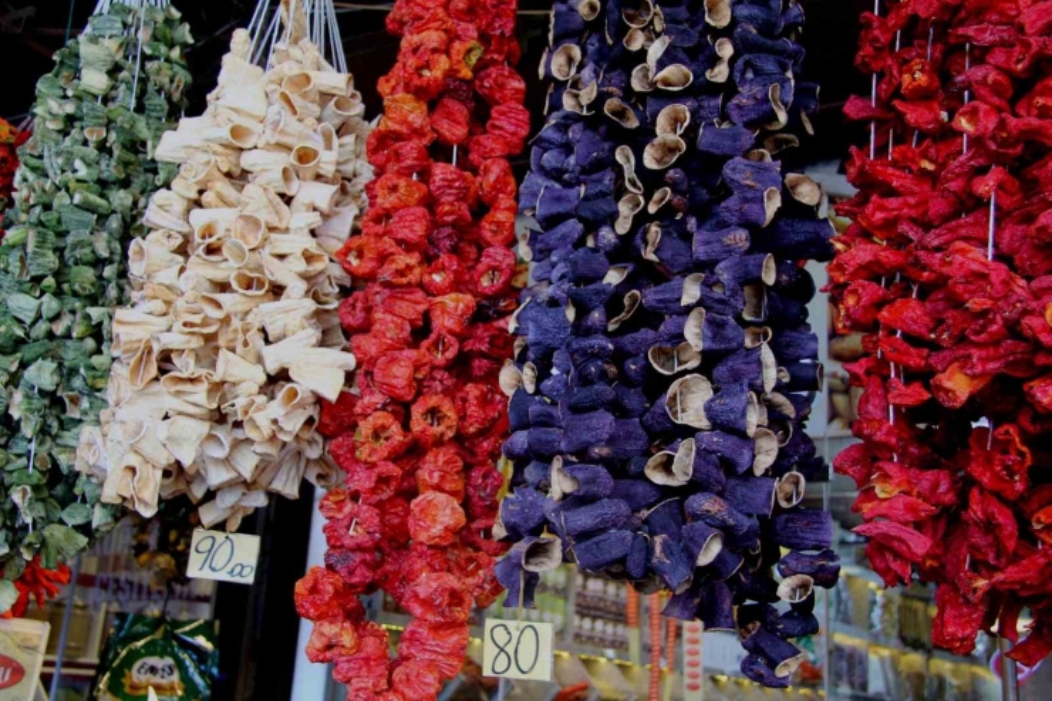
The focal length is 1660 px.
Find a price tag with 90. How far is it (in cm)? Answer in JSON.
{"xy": [223, 556], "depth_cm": 176.5}
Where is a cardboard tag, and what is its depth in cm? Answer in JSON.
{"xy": [518, 650], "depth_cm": 158.4}
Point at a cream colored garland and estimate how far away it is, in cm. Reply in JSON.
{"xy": [239, 295], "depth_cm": 172.7}
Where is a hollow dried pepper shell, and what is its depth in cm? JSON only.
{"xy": [1000, 461], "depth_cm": 135.0}
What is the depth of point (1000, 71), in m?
1.415
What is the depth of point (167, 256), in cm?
176.5
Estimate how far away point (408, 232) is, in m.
1.687
